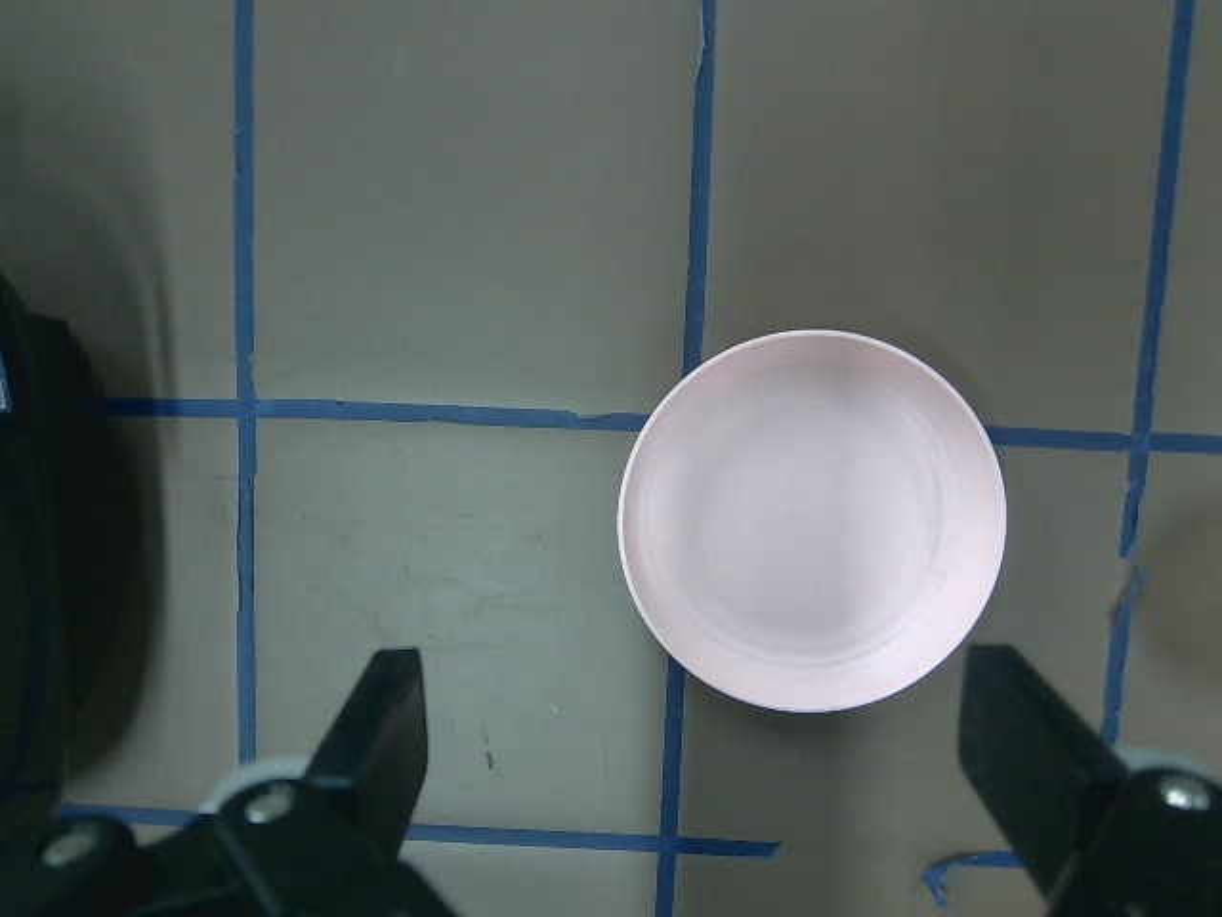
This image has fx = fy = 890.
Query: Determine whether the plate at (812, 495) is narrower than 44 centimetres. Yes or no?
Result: yes
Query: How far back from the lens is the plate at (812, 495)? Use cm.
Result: 47.0 centimetres
